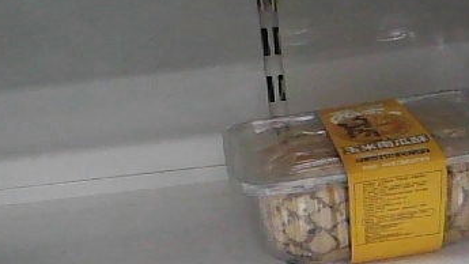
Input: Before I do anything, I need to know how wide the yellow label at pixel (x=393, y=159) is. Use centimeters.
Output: 7.3
